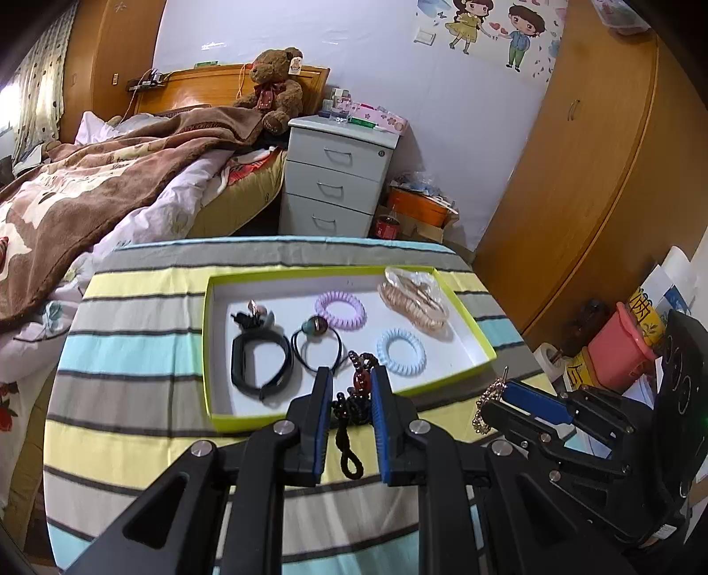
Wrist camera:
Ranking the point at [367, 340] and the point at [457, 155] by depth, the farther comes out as the point at [457, 155].
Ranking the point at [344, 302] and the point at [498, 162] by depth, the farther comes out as the point at [498, 162].
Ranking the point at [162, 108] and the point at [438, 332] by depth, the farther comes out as the point at [162, 108].
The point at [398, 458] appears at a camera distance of 0.069 m.
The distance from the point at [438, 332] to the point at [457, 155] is 1.254 m.
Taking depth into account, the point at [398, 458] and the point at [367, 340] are 0.208 m apart.
